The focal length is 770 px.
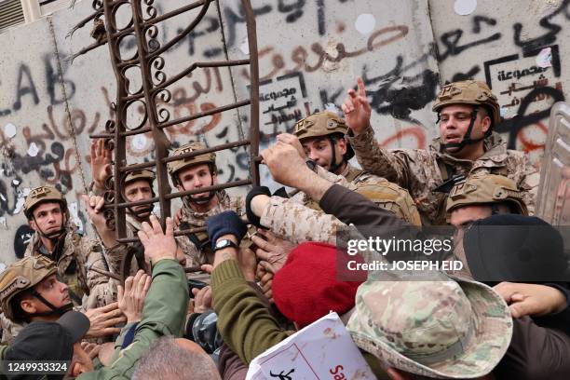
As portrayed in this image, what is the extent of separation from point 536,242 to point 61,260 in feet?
14.0

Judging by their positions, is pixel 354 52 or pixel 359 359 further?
pixel 354 52

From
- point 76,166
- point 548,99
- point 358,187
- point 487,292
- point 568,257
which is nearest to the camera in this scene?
point 487,292

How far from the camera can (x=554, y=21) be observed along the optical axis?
5.66m

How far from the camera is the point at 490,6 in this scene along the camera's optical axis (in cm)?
593

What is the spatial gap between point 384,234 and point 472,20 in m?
3.91

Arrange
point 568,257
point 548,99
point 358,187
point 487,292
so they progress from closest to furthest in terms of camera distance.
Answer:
point 487,292
point 568,257
point 358,187
point 548,99

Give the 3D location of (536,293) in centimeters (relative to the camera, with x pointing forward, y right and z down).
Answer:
(207, 68, 28)

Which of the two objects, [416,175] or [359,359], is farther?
[416,175]

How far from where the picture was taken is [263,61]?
6863 millimetres

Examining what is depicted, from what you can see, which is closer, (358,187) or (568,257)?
(568,257)

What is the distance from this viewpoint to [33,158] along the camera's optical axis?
834 cm

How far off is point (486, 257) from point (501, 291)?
0.53ft

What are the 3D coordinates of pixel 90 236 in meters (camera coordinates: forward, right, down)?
(8.05, -2.04, 0.48)

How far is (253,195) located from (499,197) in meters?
1.09

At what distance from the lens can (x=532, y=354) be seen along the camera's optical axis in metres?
1.94

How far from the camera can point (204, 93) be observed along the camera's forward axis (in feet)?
23.8

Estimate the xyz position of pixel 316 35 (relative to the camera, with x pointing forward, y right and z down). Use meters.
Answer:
(6.60, 0.27, -1.33)

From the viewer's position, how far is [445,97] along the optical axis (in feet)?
14.9

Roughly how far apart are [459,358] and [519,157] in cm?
301

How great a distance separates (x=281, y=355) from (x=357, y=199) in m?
0.78

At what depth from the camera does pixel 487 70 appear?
5.96 m

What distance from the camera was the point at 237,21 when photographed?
6977mm
